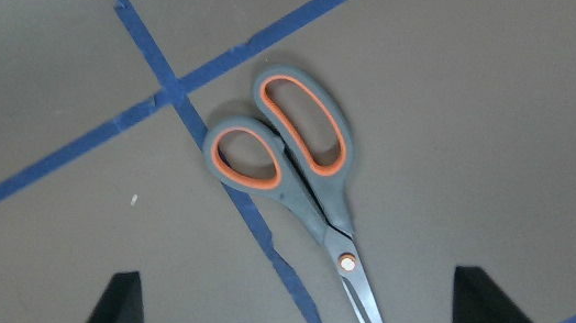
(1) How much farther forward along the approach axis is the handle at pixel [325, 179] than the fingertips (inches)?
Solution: About 4.7 inches.
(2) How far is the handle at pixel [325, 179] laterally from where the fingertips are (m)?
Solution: Best guess: 0.026 meters to the right.
